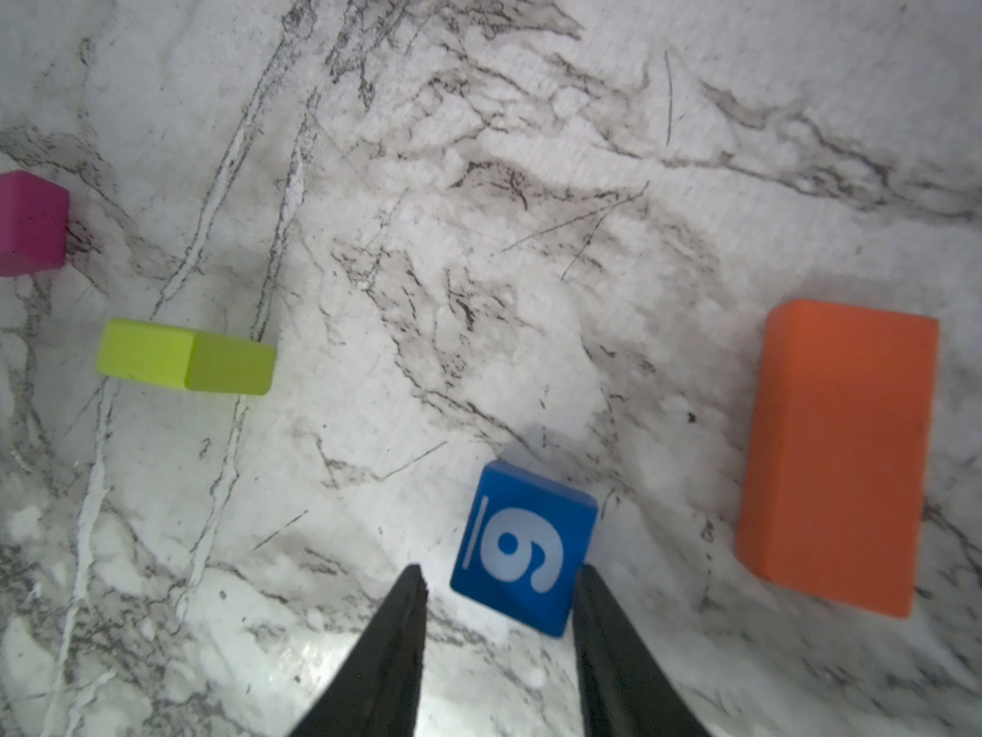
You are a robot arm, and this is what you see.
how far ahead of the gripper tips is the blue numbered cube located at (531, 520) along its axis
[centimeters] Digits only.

1.0

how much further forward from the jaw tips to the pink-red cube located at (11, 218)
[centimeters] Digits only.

9.0

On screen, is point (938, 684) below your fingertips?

yes

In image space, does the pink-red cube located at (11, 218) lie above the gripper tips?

yes

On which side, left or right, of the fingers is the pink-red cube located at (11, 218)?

left

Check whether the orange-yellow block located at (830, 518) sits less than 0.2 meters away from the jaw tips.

yes

